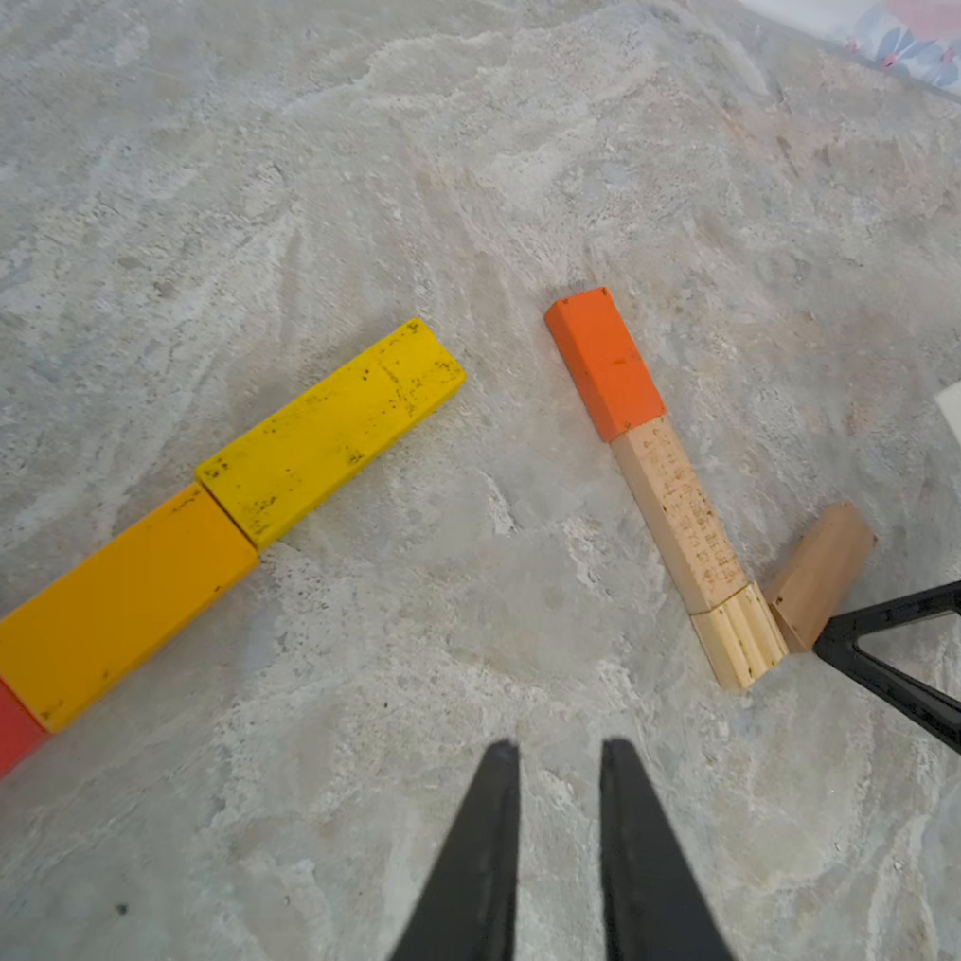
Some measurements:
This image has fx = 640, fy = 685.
- width of the yellow block at (x=289, y=462): 3.0 cm.
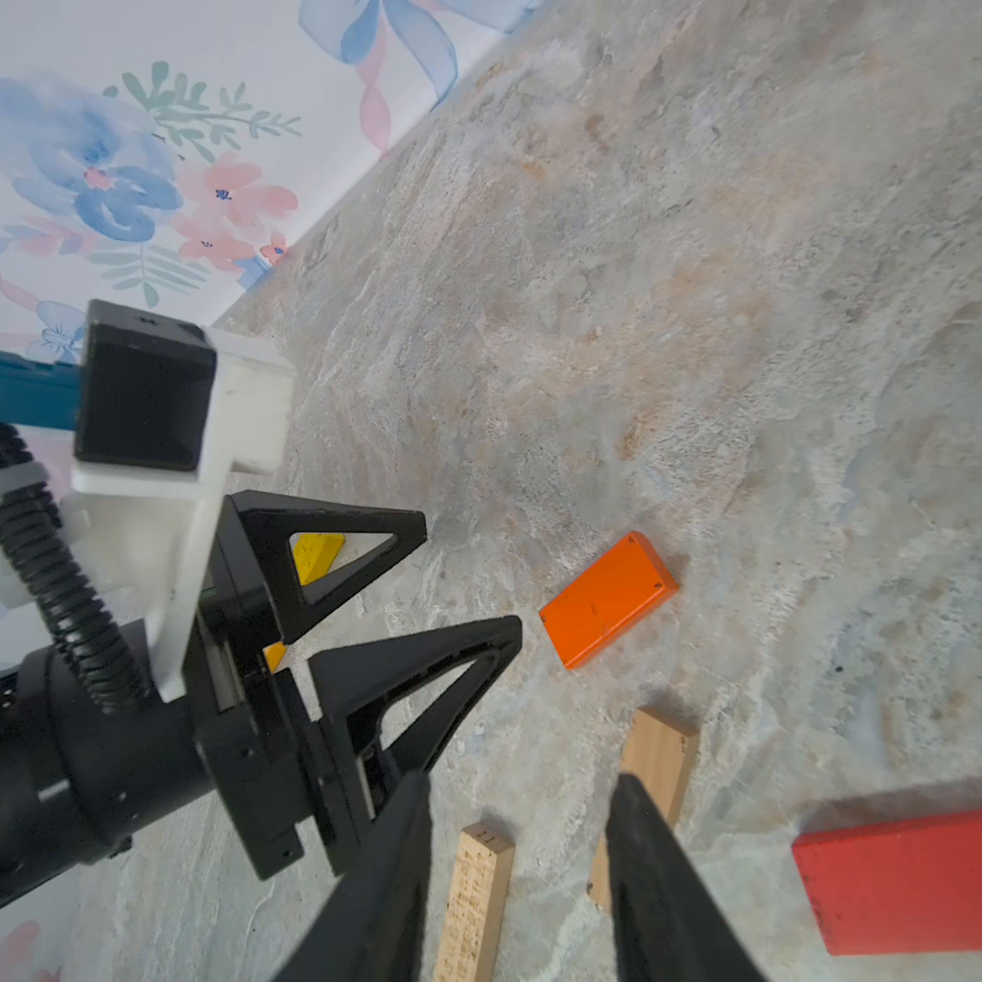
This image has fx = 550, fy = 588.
- width of the orange block at (x=627, y=581): 3.0 cm.
